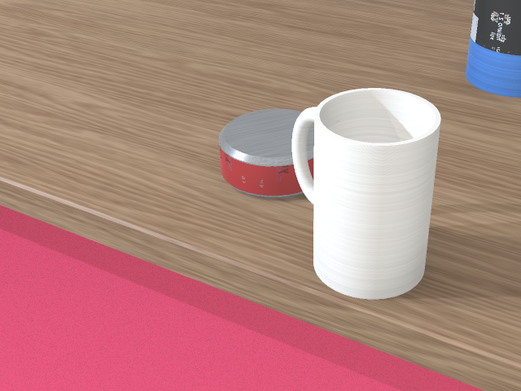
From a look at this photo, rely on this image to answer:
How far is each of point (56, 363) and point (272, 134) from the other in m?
1.177

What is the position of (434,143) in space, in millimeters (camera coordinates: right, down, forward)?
(97, -29, 422)

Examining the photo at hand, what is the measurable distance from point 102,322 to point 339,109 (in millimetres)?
1334

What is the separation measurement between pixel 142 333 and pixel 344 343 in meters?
0.439

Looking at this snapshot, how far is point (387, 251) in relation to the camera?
444mm

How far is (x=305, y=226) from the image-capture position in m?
0.529

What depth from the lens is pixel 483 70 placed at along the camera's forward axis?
0.691m

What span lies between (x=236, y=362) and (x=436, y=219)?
1.107 meters

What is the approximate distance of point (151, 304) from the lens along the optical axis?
1735 mm

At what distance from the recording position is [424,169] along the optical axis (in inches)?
16.68

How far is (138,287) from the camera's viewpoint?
1.785 meters

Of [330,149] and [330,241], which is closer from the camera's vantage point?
[330,149]

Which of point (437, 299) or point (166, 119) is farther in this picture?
point (166, 119)

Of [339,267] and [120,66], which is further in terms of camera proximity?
[120,66]

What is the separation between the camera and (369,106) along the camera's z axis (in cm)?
46.8

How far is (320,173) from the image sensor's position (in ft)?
1.444

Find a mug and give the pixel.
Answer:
[369,188]

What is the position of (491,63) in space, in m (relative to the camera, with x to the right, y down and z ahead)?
(0.207, -0.118, 0.682)
